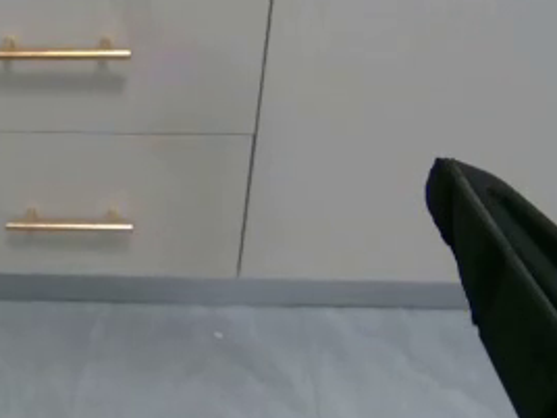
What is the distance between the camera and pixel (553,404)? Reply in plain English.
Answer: The camera is 10.0 centimetres from pixel (553,404).
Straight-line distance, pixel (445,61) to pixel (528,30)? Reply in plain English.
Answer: Best guess: 8.2 centimetres.
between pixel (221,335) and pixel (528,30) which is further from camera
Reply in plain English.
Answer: It would be pixel (221,335).
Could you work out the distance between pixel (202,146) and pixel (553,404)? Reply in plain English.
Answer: Roughly 69.6 centimetres.
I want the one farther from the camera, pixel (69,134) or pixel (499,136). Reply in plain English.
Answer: Looks like pixel (499,136).
